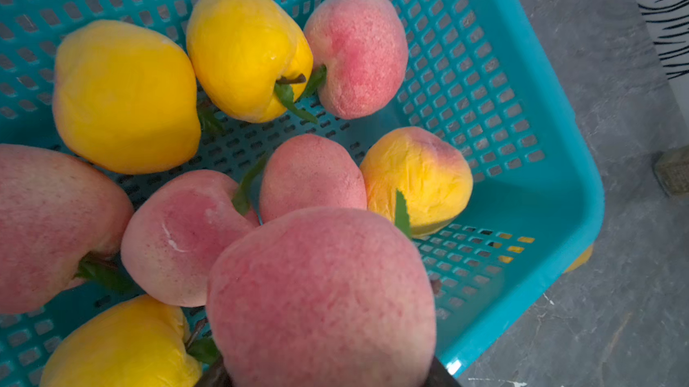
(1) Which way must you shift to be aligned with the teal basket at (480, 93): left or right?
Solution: Right.
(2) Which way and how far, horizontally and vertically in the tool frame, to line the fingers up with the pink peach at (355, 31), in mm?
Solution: 20 mm to the right, 101 mm up.
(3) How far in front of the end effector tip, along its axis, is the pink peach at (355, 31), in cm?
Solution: Approximately 13.6 cm.
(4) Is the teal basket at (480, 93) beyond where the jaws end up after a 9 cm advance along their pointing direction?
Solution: Yes.
